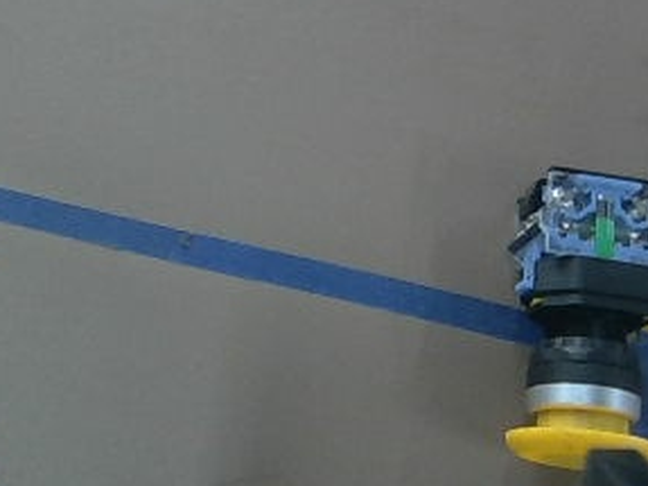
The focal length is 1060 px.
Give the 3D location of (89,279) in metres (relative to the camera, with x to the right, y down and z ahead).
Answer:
(-0.066, 0.010, 0.295)

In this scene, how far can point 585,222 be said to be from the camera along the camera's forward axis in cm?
29.3

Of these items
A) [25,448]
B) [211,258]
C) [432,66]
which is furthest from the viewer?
[432,66]

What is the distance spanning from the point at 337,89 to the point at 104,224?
0.08 meters

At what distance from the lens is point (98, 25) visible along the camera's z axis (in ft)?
1.03

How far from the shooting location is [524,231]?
30.1 cm

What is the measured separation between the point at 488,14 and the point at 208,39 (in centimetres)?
8.7

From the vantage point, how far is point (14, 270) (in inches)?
11.50

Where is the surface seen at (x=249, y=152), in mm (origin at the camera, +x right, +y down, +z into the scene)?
(-22, -27, 311)

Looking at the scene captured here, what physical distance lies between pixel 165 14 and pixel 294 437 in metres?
0.13

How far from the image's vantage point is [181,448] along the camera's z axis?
0.29 metres

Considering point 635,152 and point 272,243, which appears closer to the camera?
point 272,243

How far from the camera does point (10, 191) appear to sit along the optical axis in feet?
0.97

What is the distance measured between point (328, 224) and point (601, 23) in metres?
0.11

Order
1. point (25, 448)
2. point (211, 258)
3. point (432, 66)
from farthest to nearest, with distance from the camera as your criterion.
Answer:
point (432, 66), point (211, 258), point (25, 448)

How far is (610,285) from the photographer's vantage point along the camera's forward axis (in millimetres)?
287

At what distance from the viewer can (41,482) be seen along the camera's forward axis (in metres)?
0.28

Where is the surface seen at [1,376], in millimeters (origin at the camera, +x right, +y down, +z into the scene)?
(-89, 37, 285)

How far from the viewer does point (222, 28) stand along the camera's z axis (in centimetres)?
31.9

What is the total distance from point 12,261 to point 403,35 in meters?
0.14

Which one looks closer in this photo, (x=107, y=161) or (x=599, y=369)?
(x=599, y=369)

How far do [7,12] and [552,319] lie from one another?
18.1cm

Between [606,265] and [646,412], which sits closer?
[606,265]
